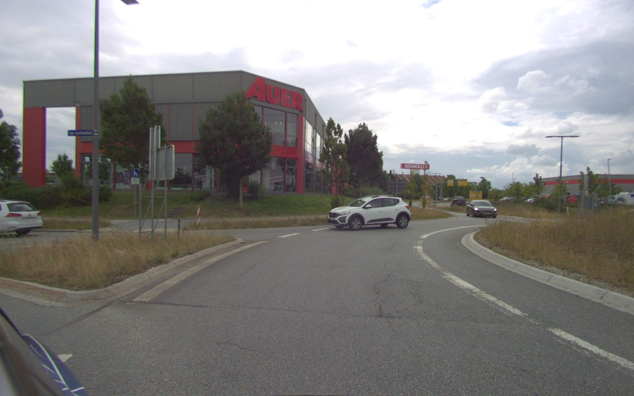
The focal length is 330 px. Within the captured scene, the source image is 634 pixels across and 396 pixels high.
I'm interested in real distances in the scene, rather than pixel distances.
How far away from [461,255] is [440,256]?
21.7 inches

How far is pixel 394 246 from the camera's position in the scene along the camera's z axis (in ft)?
33.4

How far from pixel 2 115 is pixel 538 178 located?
80561 millimetres

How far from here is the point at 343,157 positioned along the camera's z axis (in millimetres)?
19945

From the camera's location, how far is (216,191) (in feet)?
97.7

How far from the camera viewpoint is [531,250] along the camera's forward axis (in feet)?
24.5

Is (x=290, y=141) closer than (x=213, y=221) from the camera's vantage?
No

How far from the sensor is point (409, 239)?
39.8ft

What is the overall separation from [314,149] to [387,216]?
89.2 ft

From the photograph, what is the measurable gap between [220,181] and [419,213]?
16393mm

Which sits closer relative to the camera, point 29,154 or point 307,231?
point 307,231

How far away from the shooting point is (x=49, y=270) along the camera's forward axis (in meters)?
6.02

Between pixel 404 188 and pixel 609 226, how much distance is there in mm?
52384

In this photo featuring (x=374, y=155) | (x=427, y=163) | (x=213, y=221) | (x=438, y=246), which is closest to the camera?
(x=438, y=246)

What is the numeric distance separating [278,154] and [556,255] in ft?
88.7

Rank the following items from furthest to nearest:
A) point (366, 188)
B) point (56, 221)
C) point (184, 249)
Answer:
1. point (366, 188)
2. point (56, 221)
3. point (184, 249)

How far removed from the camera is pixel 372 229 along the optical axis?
1493cm

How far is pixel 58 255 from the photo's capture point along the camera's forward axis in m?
7.05

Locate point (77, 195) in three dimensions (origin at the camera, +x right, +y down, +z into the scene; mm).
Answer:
(-17560, -77, 24698)

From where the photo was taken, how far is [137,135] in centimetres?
2243

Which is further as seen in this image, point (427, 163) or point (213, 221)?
point (427, 163)

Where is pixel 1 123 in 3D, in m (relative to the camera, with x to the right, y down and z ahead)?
(-25.41, -5.83, 26.97)

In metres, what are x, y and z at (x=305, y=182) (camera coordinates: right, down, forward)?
(-0.76, -1.57, 36.44)
